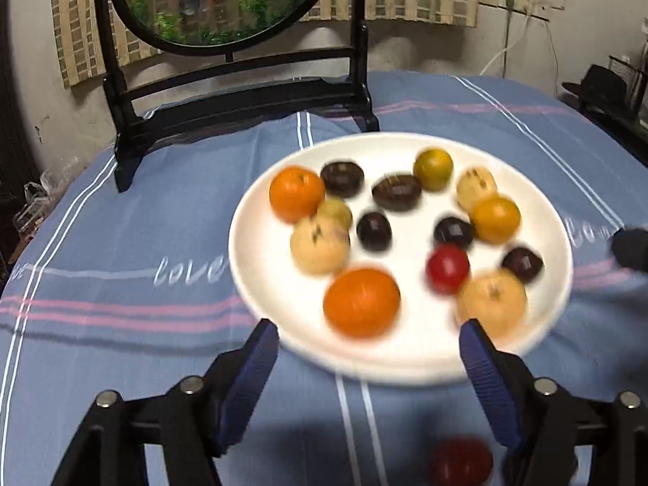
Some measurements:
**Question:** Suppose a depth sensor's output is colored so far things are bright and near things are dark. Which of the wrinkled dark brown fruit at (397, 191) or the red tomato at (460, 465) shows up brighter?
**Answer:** the wrinkled dark brown fruit

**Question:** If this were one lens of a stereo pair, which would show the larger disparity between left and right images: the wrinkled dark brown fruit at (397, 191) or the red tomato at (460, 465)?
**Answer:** the red tomato

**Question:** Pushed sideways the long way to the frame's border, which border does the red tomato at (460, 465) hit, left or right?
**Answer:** left

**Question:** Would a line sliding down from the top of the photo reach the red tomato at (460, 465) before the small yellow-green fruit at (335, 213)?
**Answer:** no

